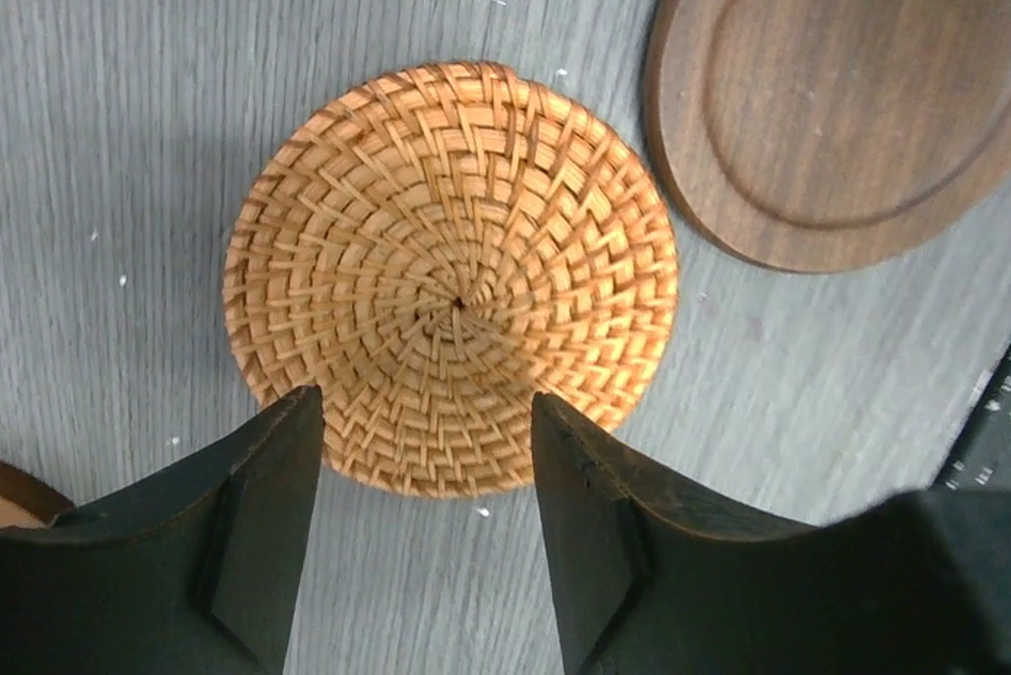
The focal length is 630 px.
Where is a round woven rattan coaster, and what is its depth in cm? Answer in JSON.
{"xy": [453, 276], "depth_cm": 14.6}
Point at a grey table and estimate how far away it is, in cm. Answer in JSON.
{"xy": [51, 251], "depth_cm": 14.5}
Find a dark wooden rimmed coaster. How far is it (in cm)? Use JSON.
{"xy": [860, 114], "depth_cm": 14.0}
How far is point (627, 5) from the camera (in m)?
0.13
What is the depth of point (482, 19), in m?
0.13
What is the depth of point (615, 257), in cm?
14.7
